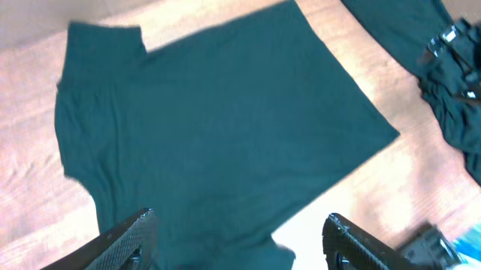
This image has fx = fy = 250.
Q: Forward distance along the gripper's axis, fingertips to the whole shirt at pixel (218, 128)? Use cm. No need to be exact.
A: 40
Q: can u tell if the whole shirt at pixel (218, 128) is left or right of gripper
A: left
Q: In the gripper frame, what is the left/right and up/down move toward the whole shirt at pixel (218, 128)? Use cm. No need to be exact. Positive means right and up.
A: -5, -14
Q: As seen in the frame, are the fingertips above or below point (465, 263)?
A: above
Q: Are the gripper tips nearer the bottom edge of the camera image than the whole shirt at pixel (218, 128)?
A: yes
